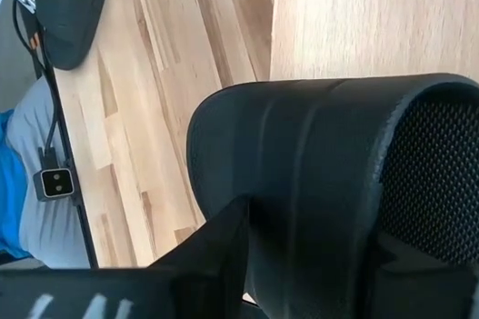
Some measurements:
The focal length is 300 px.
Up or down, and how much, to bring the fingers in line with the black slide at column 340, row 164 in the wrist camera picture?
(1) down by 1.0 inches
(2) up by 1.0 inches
2

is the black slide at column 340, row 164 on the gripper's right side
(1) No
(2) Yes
2

